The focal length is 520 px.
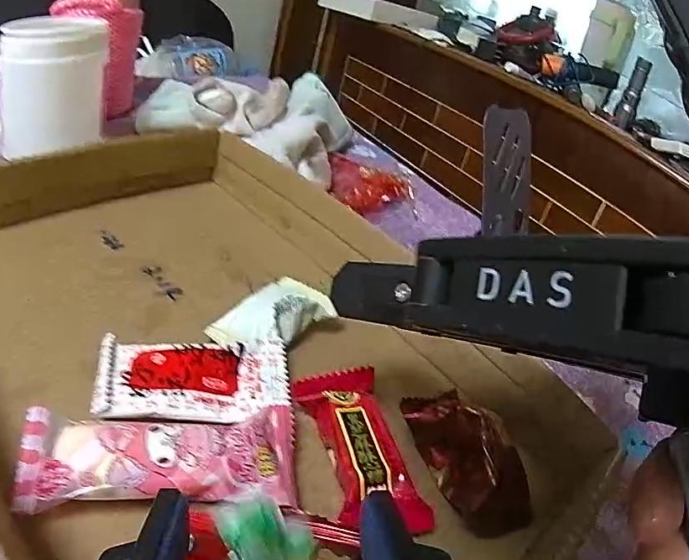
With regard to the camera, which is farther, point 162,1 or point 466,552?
point 162,1

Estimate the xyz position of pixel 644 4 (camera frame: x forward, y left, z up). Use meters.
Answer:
(0.819, -0.628, 0.588)

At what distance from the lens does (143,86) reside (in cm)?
48.2

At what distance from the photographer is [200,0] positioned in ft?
4.32

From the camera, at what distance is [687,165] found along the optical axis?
2.359 feet

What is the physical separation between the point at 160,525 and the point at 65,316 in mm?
146

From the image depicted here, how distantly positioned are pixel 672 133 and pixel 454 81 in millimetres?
454

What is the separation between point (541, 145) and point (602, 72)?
23.5cm

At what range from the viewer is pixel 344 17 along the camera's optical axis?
1272mm

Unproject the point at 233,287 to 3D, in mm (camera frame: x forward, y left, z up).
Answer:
(251, 54, -3)

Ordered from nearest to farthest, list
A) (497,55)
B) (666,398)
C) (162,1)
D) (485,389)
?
(666,398) < (485,389) < (497,55) < (162,1)

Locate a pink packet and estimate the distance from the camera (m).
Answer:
(146, 460), 0.142 m

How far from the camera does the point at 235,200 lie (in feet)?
1.08

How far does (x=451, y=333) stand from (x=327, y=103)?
0.35 m

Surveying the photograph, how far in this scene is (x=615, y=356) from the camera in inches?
2.78

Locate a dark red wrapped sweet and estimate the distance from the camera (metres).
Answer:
(464, 455), 0.177 metres

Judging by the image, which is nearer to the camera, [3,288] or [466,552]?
[466,552]

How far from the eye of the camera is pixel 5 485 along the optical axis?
0.436ft

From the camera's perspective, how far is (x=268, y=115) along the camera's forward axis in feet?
1.31

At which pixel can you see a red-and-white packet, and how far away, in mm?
[189, 376], 179 mm
